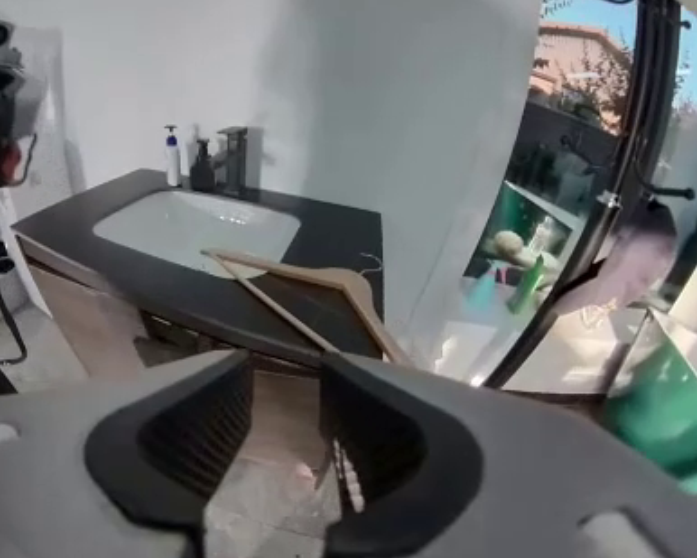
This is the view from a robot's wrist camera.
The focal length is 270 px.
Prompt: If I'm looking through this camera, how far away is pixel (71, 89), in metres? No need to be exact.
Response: Approx. 0.53 metres

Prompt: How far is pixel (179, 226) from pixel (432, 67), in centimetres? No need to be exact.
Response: Approx. 68 centimetres

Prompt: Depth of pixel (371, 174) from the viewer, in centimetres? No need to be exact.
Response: Approx. 68 centimetres

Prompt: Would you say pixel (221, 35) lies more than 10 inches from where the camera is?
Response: Yes

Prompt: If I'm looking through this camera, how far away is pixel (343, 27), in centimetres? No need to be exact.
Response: Approx. 47 centimetres

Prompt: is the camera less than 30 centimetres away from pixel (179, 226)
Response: No

